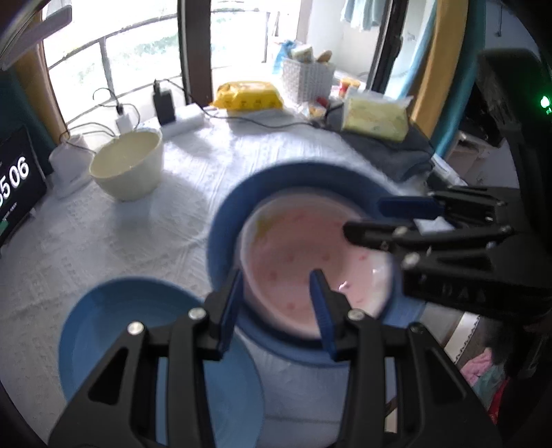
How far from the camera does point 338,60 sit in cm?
183.3

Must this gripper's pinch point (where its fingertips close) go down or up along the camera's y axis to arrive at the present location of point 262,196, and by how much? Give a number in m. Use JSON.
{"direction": "up", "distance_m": 0.057}

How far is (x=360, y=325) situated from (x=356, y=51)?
252.9 cm

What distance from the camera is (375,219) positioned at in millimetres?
178

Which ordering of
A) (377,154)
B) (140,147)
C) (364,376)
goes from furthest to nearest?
(377,154) → (140,147) → (364,376)

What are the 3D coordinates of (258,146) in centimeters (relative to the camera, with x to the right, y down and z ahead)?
(-2.6, -12.5, 33.3)

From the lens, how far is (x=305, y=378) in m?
0.147

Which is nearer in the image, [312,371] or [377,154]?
[312,371]

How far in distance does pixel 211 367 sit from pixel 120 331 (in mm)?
95

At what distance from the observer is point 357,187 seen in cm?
18.6

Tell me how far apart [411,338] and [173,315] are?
0.176 meters

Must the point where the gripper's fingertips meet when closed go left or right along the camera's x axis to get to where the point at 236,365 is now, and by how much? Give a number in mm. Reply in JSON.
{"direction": "left", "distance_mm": 30}

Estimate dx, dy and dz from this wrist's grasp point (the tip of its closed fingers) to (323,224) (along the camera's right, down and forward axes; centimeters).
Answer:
(4.1, -3.3, 4.3)

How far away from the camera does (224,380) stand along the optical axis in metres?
0.136

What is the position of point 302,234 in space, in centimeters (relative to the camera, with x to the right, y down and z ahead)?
(2.4, 1.0, 17.4)

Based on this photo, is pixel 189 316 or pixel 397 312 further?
pixel 397 312

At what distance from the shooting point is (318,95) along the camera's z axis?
1.358 feet

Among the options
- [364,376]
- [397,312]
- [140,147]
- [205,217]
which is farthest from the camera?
[140,147]

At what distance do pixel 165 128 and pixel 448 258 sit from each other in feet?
1.403

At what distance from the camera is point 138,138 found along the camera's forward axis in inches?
10.18

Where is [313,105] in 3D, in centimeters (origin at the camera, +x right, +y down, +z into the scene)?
(8.4, -24.7, 39.4)

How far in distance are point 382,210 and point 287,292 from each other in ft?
0.323

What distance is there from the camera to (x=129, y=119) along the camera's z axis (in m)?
0.272

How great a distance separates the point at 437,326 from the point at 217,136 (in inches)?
17.38

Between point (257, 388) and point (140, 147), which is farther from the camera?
point (140, 147)

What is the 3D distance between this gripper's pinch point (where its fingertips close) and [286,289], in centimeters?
2.5

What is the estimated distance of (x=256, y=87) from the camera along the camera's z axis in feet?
1.176
